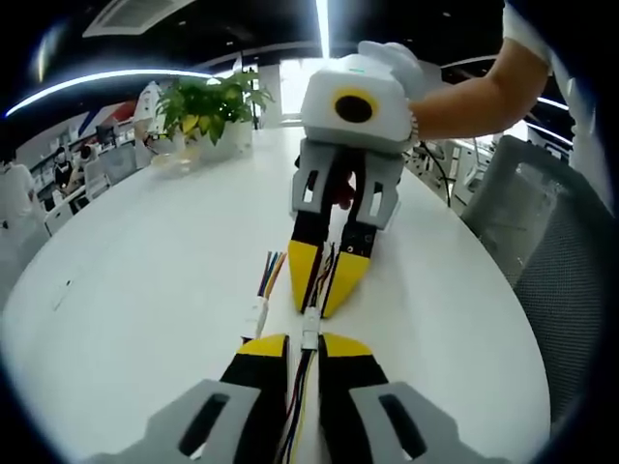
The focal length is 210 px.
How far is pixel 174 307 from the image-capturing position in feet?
0.458

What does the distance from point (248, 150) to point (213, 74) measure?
15.258ft

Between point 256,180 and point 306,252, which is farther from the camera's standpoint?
point 256,180

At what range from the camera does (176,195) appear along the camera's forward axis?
1.176ft

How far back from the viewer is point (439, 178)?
8.407ft

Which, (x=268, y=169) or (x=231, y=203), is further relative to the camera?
(x=268, y=169)

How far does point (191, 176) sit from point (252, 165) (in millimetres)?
171

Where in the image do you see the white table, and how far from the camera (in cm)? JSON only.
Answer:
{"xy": [144, 290], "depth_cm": 15.1}

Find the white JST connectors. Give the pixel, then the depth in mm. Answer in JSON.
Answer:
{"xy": [309, 330], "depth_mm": 123}

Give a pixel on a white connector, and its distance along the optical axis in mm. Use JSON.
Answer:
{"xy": [260, 315], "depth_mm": 130}

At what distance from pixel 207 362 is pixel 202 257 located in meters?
0.118

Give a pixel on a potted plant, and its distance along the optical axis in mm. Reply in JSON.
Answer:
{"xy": [208, 111], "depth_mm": 439}

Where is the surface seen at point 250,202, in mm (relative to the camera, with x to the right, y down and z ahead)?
(-88, -55, 300)

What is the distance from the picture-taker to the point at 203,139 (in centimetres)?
49.2

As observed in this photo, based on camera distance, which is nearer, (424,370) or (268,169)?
(424,370)

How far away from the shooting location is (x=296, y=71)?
3.408 m

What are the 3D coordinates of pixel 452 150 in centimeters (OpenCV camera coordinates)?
(222.0, -136.8, 237.2)

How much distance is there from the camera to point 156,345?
107 millimetres

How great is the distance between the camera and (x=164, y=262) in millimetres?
187

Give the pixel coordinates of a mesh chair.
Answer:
(556, 251)

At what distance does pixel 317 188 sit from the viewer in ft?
0.472

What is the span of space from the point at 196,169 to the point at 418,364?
64.8 cm
